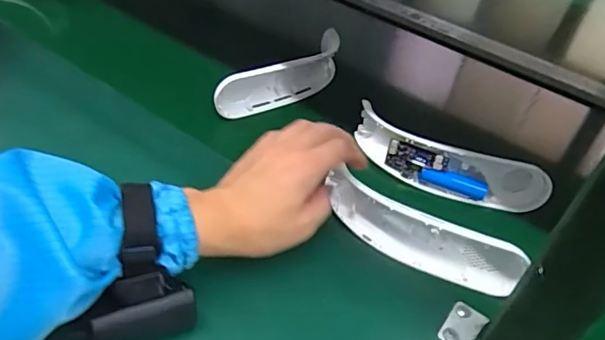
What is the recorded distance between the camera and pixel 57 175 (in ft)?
1.05

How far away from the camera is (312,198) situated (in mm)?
386

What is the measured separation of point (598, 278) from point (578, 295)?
0.02m

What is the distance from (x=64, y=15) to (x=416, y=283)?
2.107 ft

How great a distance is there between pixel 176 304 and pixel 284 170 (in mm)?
118

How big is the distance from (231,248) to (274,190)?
0.05 m

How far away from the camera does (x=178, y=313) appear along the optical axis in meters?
0.35

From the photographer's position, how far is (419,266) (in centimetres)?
43.6

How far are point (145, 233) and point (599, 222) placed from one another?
0.868 ft

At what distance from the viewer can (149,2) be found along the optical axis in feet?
5.51

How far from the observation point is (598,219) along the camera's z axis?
0.825ft

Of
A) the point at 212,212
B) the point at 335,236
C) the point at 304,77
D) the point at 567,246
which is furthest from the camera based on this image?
the point at 304,77

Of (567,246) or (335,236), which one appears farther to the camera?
(335,236)

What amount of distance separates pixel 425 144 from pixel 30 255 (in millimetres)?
346

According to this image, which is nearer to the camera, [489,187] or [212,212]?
[212,212]

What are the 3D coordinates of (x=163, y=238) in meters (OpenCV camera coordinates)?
(-0.091, 0.045, 0.336)

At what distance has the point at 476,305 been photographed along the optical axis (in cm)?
40.7

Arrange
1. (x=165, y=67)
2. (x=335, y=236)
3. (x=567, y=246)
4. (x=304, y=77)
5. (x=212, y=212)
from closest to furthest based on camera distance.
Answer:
(x=567, y=246) → (x=212, y=212) → (x=335, y=236) → (x=304, y=77) → (x=165, y=67)

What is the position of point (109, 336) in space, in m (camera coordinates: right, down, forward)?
(-0.124, 0.107, 0.328)

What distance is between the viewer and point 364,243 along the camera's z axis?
0.45 meters

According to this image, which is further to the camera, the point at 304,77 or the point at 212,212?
the point at 304,77

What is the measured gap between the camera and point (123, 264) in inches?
12.92

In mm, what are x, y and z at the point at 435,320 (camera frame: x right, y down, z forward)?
(101, 115, 389)
